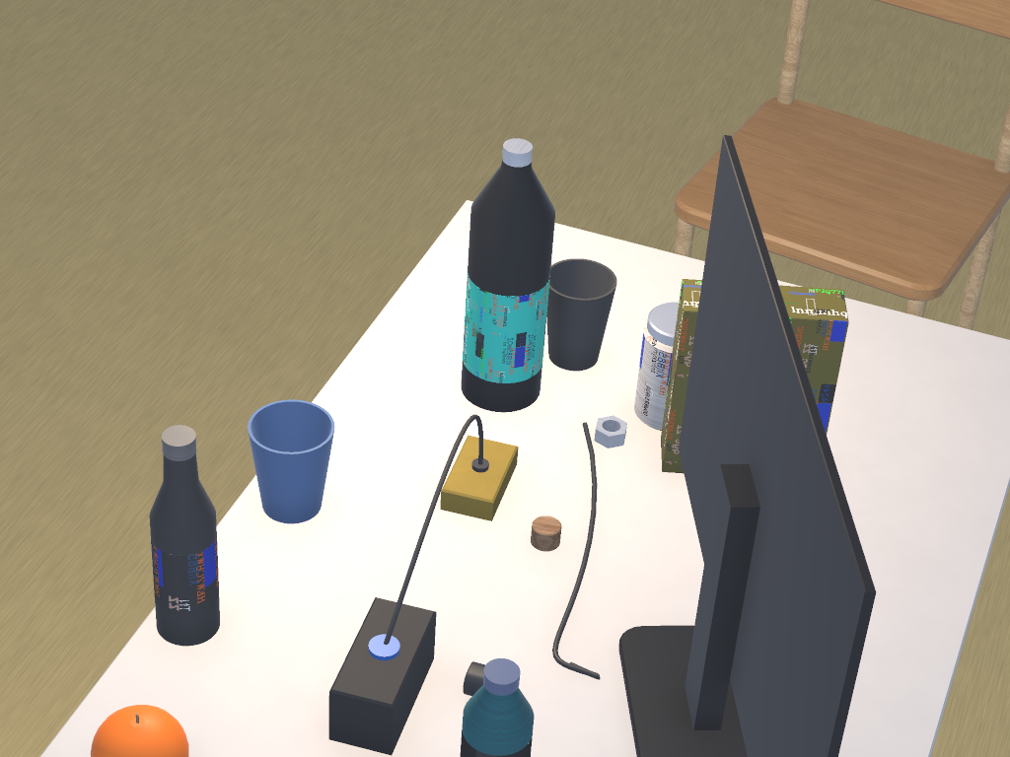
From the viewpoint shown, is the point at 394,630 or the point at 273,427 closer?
the point at 394,630

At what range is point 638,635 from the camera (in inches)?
76.81

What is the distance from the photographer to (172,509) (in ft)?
5.996

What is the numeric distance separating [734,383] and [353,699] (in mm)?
436

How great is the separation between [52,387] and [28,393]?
42mm

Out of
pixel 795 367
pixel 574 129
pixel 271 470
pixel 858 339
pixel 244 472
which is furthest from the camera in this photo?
pixel 574 129

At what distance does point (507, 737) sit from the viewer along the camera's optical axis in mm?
1687

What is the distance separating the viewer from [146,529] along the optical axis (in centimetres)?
316.3

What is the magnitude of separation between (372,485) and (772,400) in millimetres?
589

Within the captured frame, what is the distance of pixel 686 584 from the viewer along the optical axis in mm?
2026

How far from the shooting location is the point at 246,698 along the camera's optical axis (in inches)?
73.65

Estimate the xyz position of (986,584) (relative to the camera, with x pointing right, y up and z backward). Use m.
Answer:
(0.749, -0.321, -3.174)

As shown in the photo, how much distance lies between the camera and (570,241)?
2.501 metres

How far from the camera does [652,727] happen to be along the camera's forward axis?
73.12 inches

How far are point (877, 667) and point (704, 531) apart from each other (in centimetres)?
21.1

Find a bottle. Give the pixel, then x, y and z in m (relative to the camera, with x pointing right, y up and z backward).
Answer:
(507,286), at (0.003, 0.096, -2.125)

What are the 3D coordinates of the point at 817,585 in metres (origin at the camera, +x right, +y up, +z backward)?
(0.231, -0.154, -1.513)

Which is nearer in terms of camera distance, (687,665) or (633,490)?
(687,665)
